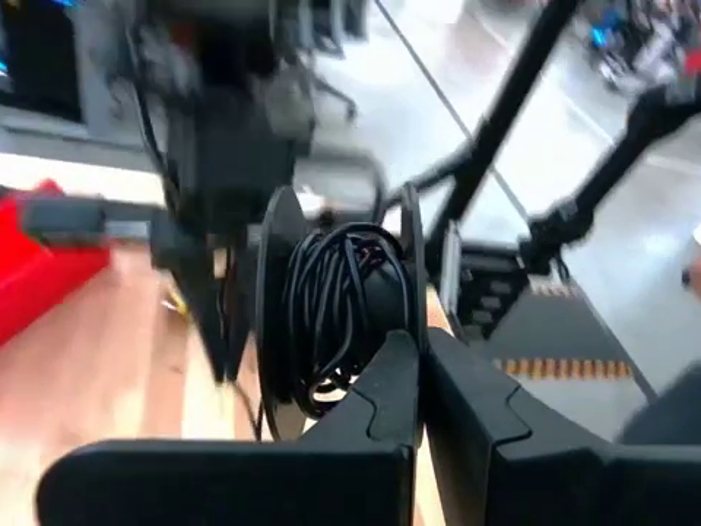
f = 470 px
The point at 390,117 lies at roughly 131in from the camera.
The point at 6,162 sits 30in from the camera.
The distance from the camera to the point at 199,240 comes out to 10in.
